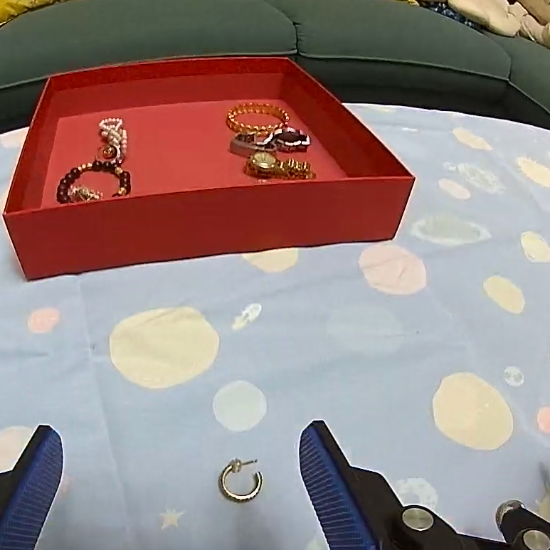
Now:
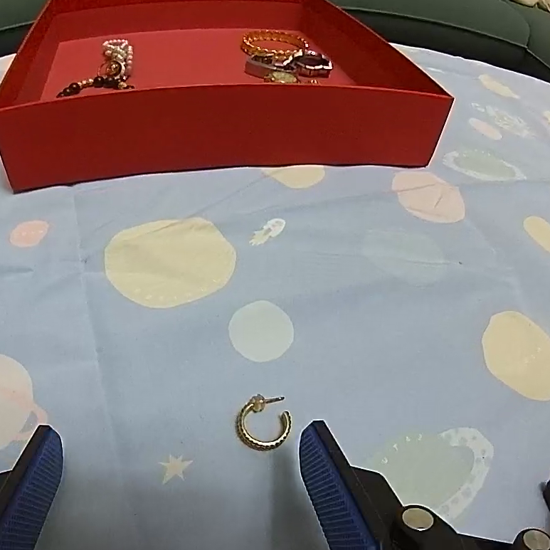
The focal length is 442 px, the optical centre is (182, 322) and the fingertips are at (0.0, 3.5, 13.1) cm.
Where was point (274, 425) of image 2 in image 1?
[249, 482]
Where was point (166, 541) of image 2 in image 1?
out of view
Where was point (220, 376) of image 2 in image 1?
[205, 444]
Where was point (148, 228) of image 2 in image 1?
[145, 317]
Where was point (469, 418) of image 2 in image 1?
[418, 470]
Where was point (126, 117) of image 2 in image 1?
[124, 218]
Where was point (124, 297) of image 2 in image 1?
[127, 379]
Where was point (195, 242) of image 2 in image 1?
[184, 330]
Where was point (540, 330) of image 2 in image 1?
[490, 387]
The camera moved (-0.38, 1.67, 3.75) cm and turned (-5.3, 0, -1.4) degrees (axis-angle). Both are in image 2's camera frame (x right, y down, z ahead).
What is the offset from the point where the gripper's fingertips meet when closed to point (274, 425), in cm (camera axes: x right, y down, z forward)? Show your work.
Same point in image 1: (249, 482)
Lens distortion: small
With the camera's turn undone = (249, 482) rotated by (5.3, 0, 1.4) degrees = (244, 439)
Disparity in x = 244 − 274 = -30 px
Pixels from centre = 244 − 182 = 62 px
Depth = (focal length × move right − pixels from centre × move ahead) ÷ disparity = (442 × (-0.38) − 62 × 3.75) ÷ (-30) = (-167.96 − 232.5) ÷ (-30) = -400.46 ÷ (-30) = 13.3 cm
Right of the camera = (x − centre x) × depth ÷ focal length = (274 − 182) × 13.3 ÷ 442 = 2.8 cm
Down from the camera = (y − centre y) × depth ÷ focal length = (425 − 322) × 13.3 ÷ 442 = 3.1 cm
From the fingertips = (right, down, depth) − fingertips = (2.8, 3.1, 13.3) − (0.0, 3.5, 13.1) = (2.8, -0.4, 0.2) cm
Between the fingers? maybe
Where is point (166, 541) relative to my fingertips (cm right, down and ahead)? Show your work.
Same point in image 1: out of view, so can't triangulate
Depth ≈ 11.9 cm
Right of the camera ≈ -0.5 cm
Down from the camera ≈ 6.4 cm
From the fingertips = (right, down, depth) − fingertips = (-0.5, 6.4, 11.9) − (0.0, 3.5, 13.1) = (-0.5, 2.9, -1.2) cm
Between the fingers? no
